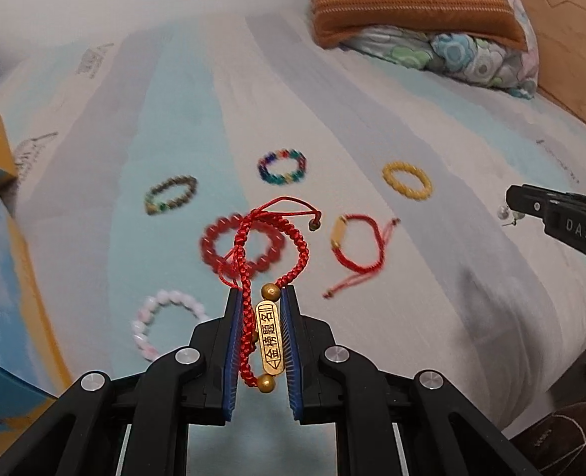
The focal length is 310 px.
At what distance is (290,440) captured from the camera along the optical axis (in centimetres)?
18.0

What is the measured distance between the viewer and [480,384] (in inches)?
8.10

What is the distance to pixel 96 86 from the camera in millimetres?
582

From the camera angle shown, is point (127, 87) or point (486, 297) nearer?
point (486, 297)

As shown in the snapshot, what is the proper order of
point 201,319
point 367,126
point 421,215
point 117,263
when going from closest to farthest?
point 201,319
point 117,263
point 421,215
point 367,126

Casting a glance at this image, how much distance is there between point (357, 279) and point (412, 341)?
7.4 cm

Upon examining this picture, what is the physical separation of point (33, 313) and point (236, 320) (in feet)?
0.692

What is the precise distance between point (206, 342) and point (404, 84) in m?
0.746

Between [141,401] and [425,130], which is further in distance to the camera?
[425,130]

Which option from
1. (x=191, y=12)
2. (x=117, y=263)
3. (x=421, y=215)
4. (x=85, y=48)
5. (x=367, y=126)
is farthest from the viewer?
(x=191, y=12)

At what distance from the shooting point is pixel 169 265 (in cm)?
26.0

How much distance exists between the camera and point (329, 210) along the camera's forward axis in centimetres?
31.9

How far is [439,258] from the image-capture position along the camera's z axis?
0.289 m

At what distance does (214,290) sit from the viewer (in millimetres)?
250

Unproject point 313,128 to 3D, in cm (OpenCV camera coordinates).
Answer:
(3.3, -16.4, 44.0)

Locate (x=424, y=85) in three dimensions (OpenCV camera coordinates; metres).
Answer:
(0.341, -0.373, 0.654)

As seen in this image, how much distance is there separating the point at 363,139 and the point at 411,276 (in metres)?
0.235

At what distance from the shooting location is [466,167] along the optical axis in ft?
1.329

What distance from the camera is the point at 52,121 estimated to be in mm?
466

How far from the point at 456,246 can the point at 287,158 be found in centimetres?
22.9

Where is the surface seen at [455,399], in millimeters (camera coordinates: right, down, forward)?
(41, 39, 60)

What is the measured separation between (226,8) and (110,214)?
3.461 feet

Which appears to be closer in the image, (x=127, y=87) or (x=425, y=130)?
(x=425, y=130)
